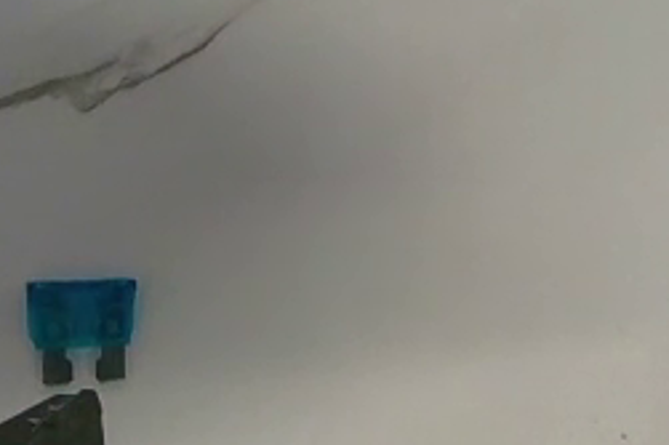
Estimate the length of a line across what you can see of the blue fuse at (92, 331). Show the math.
Real span ≈ 1.7 cm
Edge pixels: (30, 333), (132, 330)
Apparent span = sqrt((132 - 30)^2 + (333 - 330)^2) = 102 px
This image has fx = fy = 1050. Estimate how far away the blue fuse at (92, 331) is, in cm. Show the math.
Distance = focal length * real span / apparent span = 1050 * 1.7 / 102 = 17.5 cm
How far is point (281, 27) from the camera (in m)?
0.202
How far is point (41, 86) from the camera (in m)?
0.185
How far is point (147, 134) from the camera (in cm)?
19.2
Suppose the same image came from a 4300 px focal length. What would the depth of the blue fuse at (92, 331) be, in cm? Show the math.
Distance = focal length * real span / apparent span = 4300 * 1.7 / 102 = 71.7 cm
